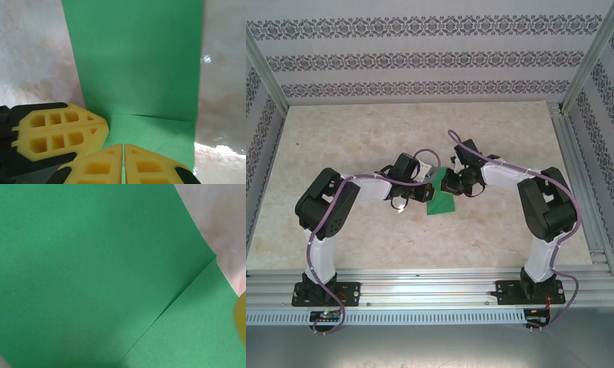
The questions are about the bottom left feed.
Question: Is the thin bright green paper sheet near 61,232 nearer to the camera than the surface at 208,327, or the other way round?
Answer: The thin bright green paper sheet near 61,232

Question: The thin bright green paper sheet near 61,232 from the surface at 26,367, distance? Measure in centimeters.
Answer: 4.6 centimeters

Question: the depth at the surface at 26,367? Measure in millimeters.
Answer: 80 millimeters

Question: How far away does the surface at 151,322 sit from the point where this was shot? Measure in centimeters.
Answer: 10.2 centimeters

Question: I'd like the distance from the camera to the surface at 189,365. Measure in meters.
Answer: 0.106 meters

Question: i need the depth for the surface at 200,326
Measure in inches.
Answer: 4.4 inches

